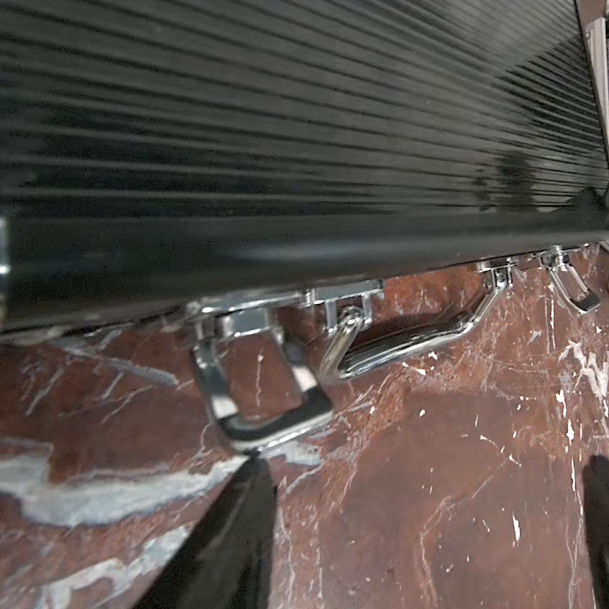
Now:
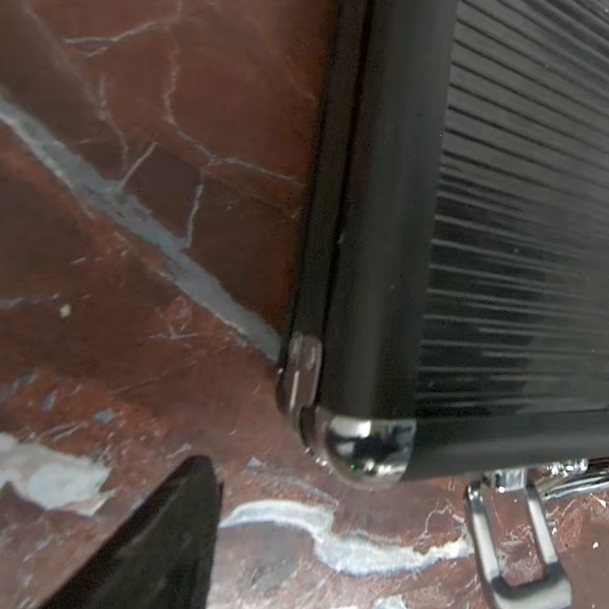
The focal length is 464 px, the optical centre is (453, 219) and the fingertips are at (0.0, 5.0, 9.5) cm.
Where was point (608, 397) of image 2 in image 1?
[331, 202]
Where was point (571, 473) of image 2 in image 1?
[355, 330]
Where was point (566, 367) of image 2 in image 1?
[262, 169]
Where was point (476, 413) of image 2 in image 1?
[120, 213]
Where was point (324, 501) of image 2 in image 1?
[27, 449]
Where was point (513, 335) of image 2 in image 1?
[171, 127]
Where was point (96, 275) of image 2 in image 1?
out of view
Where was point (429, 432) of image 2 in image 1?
[38, 239]
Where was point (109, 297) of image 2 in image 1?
out of view
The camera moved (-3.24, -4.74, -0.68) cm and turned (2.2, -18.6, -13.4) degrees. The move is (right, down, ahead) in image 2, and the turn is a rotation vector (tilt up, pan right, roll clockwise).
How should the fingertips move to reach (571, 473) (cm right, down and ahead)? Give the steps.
Match in image 1: (355, 330)
Lens distortion: small, but non-square pixels can throw off triangulation
Depth by eye ≈ 19.9 cm
Right of the camera ≈ 5.1 cm
Down from the camera ≈ 10.2 cm
From the fingertips = (right, down, depth) - fingertips = (5.1, 10.2, 19.9) - (0.0, 5.0, 9.5) = (5.1, 5.2, 10.4) cm
Between the fingers? no
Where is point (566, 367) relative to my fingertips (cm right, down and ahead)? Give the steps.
Match in image 1: (262, 169)
Lens distortion: small
Without the rotation = (262, 169) rotated by (-2.2, 18.6, 13.4) degrees = (435, 167)
Parallax in y = 167 - 367 = -200 px
Pixels from centre = 167 - 219 = -52 px
Depth = (focal length × move down - pixels from centre × move ahead) / parallax = (464 × (-4.74) - (-52) × (-0.68)) / (-200) = (-2199.36 - 35.36) / (-200) = -2234.72 / (-200) = 11.2 cm
Right of the camera ≈ 2.7 cm
Down from the camera ≈ 3.4 cm
From the fingertips = (right, down, depth) - fingertips = (2.7, 3.4, 11.2) - (0.0, 5.0, 9.5) = (2.7, -1.6, 1.7) cm
Between the fingers? no
